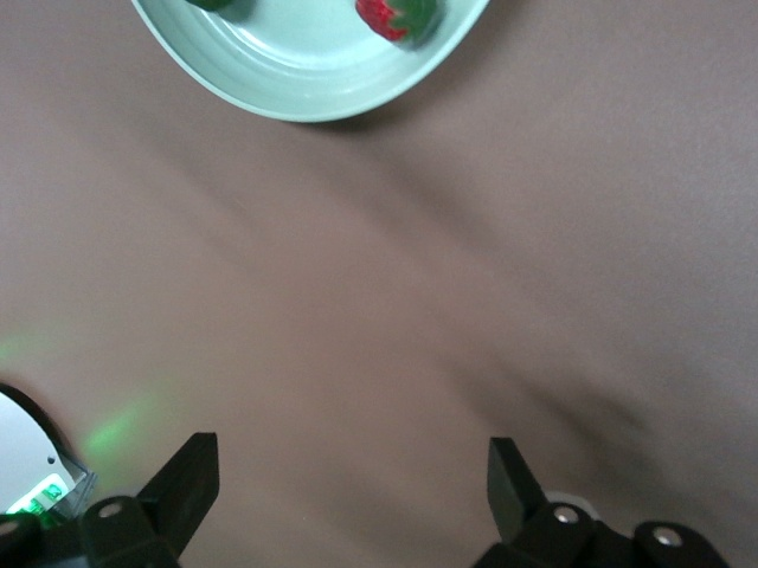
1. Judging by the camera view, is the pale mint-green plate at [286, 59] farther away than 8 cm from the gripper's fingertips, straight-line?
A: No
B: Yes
B
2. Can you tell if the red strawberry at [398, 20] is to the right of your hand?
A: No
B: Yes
B
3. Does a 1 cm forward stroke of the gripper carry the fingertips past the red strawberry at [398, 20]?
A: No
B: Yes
A
